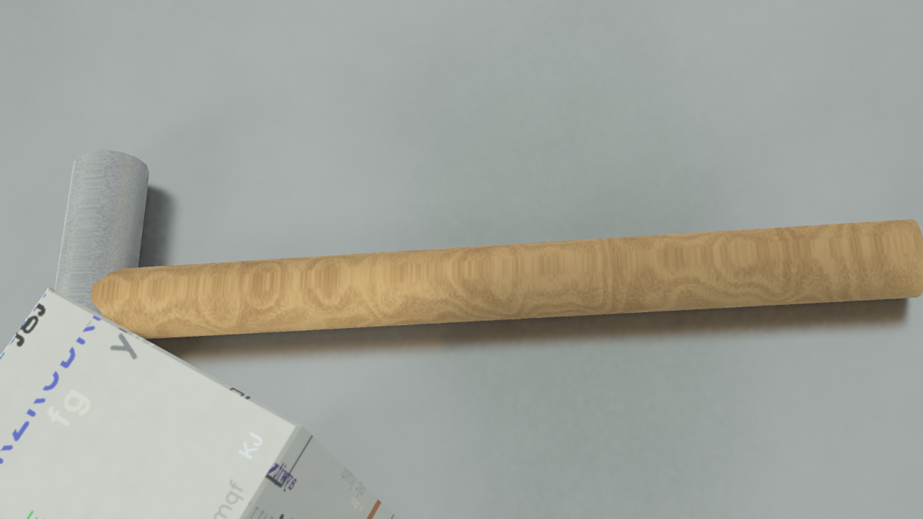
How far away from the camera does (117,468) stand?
0.747 feet

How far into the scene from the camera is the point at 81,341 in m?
0.240

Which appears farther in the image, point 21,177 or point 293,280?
point 21,177

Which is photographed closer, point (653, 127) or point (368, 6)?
point (653, 127)

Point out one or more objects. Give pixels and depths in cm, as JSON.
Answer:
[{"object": "hammer", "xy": [459, 272], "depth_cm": 37.6}]

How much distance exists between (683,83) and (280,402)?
0.183m

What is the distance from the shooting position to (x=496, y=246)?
38.3cm

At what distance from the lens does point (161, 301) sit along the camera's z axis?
15.30 inches

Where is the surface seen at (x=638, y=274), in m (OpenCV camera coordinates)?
(0.056, 0.005, 0.367)

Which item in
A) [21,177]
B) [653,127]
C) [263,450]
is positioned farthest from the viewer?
[21,177]

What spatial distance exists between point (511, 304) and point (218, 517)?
0.170 meters

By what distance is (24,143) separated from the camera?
45.3cm

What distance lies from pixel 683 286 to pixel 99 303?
194 mm

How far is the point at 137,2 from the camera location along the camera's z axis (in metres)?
0.473

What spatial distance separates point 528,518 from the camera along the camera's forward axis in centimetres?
36.6

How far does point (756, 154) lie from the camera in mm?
404

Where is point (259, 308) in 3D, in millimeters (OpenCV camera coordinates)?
(-67, 16, 384)

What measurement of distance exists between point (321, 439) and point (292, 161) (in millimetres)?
108
